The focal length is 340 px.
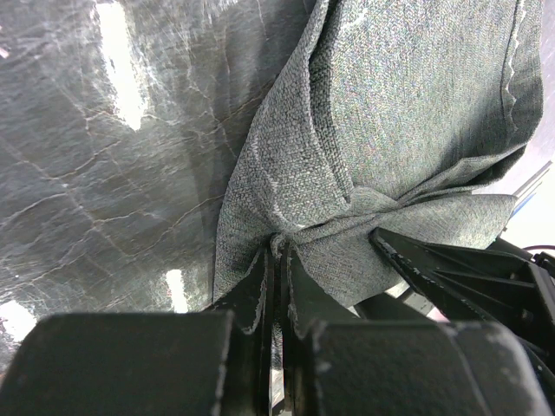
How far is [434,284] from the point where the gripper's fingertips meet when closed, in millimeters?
79

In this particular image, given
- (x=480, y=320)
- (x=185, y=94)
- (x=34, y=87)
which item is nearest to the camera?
(x=34, y=87)

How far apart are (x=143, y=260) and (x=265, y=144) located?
0.182ft

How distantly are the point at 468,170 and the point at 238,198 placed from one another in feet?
0.642

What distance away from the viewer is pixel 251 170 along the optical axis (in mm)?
114

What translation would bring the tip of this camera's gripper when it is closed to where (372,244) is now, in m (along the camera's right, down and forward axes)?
(0.053, 0.002, 0.046)

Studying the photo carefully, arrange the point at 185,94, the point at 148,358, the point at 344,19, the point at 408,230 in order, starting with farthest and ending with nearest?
the point at 408,230
the point at 344,19
the point at 185,94
the point at 148,358

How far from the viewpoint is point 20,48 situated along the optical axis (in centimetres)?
6.7

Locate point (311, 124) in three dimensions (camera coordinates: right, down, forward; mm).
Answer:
(9, -27, 106)

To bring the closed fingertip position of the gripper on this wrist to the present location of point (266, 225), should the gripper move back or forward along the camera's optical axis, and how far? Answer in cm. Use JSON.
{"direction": "back", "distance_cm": 1.8}

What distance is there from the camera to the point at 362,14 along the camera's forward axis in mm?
123

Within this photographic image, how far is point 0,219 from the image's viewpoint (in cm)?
7.9

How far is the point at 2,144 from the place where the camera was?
0.072 meters

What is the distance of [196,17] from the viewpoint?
0.086m

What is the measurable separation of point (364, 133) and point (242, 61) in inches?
3.08

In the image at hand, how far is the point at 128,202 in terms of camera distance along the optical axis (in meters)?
0.098

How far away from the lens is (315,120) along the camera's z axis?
11.3 cm

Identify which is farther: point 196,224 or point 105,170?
point 196,224

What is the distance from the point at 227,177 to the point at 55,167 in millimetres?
52

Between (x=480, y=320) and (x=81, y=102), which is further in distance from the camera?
(x=480, y=320)

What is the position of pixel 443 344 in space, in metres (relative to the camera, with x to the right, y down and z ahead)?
(0.016, 0.013, 0.033)

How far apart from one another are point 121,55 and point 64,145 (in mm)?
25

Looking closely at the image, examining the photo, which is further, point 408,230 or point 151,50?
point 408,230

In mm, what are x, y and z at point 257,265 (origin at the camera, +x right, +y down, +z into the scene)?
(-8, 19, 116)

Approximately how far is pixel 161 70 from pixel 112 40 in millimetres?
13

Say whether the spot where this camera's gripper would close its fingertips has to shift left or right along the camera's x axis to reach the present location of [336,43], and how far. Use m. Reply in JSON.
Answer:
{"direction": "right", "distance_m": 0.021}

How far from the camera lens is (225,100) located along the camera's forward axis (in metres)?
0.104
